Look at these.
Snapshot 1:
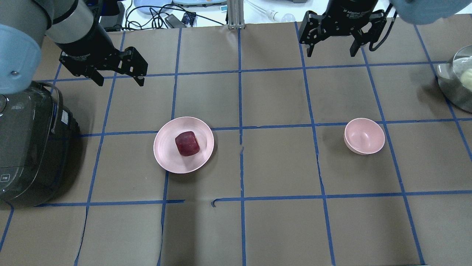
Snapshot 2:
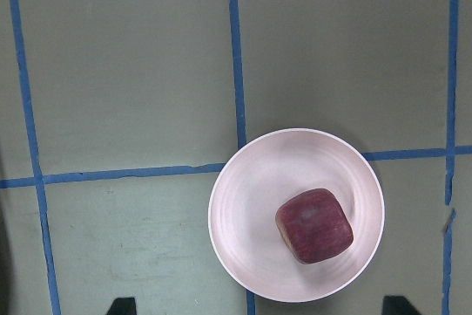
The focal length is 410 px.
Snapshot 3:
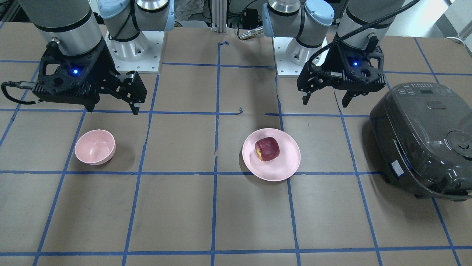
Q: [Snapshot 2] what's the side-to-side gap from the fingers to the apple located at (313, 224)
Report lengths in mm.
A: right by 66 mm
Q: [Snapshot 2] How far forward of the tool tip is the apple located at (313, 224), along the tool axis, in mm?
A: 243 mm
